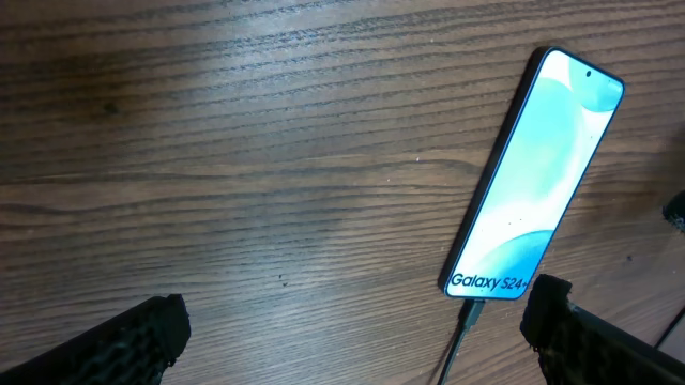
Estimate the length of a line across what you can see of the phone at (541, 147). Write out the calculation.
Physical size: about 15.7 cm
Endpoints: (467, 298), (584, 61)
Apparent size = sqrt((584 - 467)^2 + (298 - 61)^2) = 264 px
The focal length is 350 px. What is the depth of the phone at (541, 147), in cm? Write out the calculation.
Distance from the camera = focal length * physical size / apparent size = 350 * 15.7 / 264 = 20.8 cm
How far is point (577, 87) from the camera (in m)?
0.196
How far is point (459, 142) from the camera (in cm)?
19.1
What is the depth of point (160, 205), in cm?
14.7
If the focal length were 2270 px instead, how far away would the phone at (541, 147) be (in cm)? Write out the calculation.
Distance from the camera = focal length * physical size / apparent size = 2270 * 15.7 / 264 = 135.0 cm
